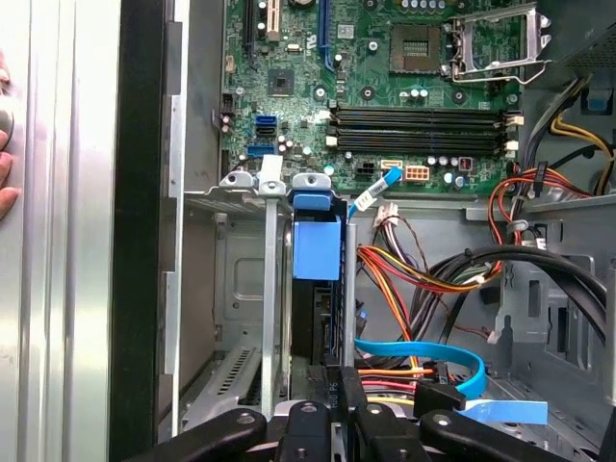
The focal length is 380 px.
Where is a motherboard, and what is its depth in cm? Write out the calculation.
Pixel: (341, 87)
Opposite edges: (222, 97), (518, 97)
Size in pixels = 518 - 222 = 296 px
Physical size: about 24.3 cm
Distance = focal length * physical size / size in pixels = 380 * 24.3 / 296 = 31.2 cm
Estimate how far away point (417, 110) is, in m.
0.309
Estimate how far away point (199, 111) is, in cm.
26.9
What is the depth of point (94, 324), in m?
0.336
